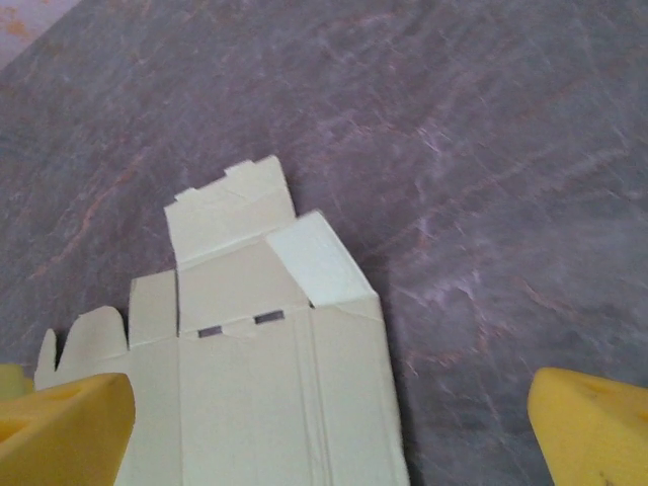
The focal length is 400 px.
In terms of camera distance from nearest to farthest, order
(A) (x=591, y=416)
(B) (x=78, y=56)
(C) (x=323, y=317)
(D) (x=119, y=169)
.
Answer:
(A) (x=591, y=416)
(C) (x=323, y=317)
(D) (x=119, y=169)
(B) (x=78, y=56)

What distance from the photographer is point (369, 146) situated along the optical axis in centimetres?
19.9

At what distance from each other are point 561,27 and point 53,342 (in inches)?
15.56

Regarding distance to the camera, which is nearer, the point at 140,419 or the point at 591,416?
the point at 591,416

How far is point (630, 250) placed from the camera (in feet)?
0.440

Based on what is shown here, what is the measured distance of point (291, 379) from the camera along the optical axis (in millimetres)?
195

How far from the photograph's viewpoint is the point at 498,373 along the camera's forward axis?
0.148 meters

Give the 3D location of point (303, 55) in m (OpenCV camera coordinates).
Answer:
(-0.015, -0.111, 0.237)

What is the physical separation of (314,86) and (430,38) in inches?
2.69

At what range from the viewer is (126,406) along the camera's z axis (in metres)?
0.092

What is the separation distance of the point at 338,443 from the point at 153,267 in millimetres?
175

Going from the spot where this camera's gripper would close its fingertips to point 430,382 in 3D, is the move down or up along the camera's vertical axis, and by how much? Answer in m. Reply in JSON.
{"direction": "down", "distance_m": 0.023}

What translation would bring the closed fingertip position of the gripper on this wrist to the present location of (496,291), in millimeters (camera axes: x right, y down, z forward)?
(65, -15, 61)

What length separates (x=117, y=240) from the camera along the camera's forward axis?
0.303 metres

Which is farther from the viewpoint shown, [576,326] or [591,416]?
[576,326]

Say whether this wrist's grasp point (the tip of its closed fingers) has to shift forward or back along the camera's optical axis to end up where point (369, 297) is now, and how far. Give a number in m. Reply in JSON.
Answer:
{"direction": "forward", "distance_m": 0.086}

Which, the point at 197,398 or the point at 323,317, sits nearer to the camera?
the point at 323,317

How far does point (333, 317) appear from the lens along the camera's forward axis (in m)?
0.190

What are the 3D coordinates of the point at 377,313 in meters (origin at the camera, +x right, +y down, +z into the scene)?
(0.022, 0.033, 0.178)

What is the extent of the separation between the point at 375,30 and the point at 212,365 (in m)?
0.206

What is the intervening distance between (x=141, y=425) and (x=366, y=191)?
202 millimetres

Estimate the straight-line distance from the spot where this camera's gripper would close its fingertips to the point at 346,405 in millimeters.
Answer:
93

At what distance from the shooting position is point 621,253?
5.33 inches

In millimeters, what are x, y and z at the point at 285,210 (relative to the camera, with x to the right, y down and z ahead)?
(-23, -16, 216)

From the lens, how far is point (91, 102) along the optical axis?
376 mm

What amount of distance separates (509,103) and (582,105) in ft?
0.088

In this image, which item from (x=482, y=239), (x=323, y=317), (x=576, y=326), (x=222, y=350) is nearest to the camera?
(x=576, y=326)
